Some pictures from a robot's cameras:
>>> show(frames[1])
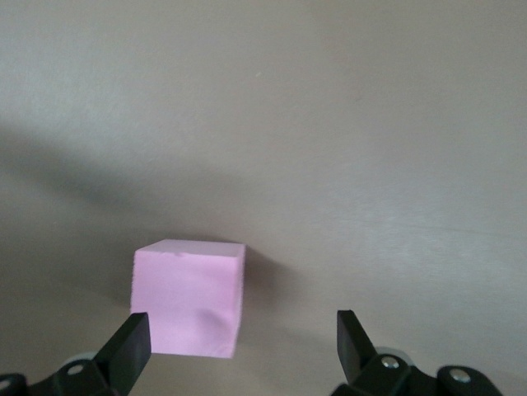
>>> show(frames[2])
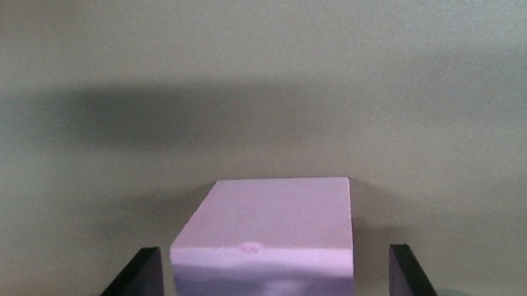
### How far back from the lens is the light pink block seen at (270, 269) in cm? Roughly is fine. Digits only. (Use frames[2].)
12

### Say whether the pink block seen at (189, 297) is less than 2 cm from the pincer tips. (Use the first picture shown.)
no

